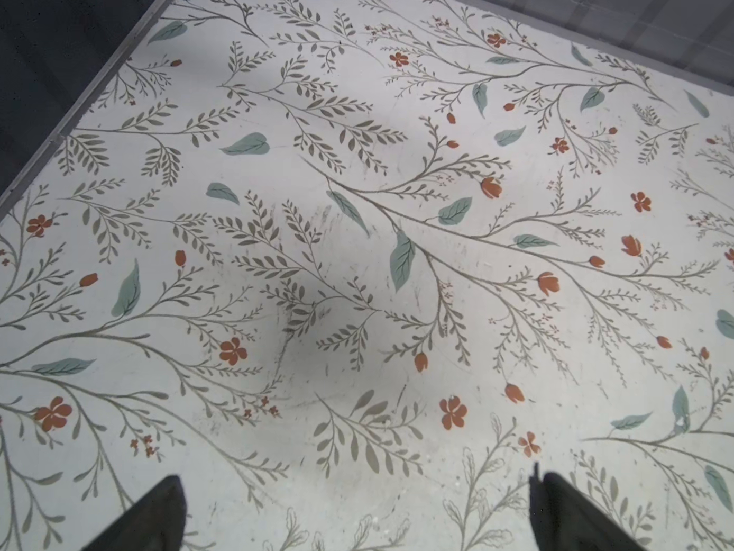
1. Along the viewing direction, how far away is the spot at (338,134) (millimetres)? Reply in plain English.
The distance from the camera to the spot at (338,134) is 263 millimetres.
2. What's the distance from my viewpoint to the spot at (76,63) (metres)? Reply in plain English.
The distance from the camera to the spot at (76,63) is 0.286 metres.
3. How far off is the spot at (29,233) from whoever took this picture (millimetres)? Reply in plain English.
In this image, the depth of the spot at (29,233) is roughly 207 millimetres.
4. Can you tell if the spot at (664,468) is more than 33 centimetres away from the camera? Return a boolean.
false
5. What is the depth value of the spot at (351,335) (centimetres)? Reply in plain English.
The z-distance from the camera to the spot at (351,335) is 20.9 centimetres.
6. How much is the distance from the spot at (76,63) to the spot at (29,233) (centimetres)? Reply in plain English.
Straight-line distance, the spot at (76,63) to the spot at (29,233): 16.1 centimetres.
